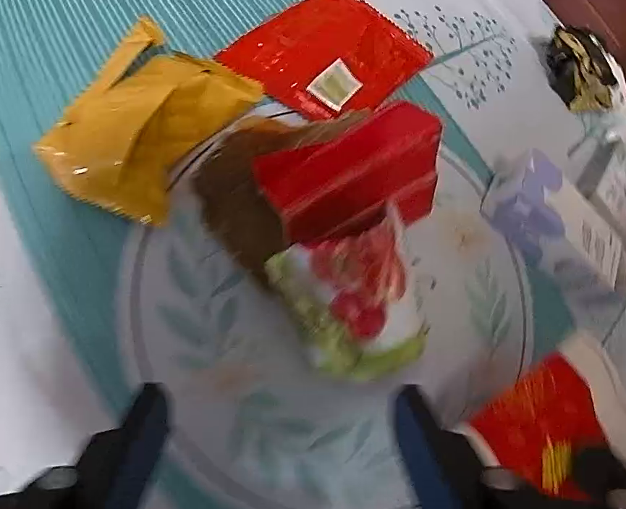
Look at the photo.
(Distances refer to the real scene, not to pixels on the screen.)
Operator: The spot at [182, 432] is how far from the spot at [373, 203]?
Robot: 11.1 centimeters or so.
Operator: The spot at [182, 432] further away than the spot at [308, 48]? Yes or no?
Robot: No
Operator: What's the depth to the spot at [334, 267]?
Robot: It's roughly 15.1 centimeters from the lens.
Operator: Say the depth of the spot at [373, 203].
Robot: I'd say 16.2 centimeters.
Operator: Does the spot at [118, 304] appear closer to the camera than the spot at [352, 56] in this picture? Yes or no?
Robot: Yes
